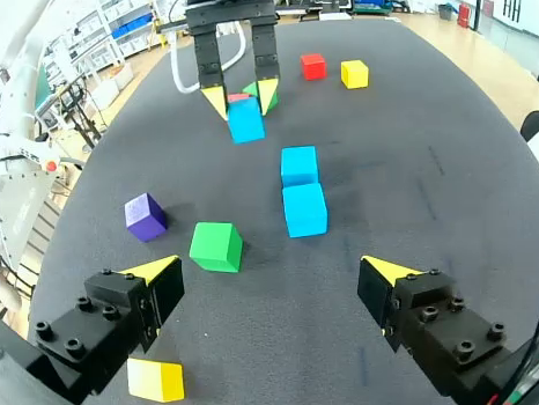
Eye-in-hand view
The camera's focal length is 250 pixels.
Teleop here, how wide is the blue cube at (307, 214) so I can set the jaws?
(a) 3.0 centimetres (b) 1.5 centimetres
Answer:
a
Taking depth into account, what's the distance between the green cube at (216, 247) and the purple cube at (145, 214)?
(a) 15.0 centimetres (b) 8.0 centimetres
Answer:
b
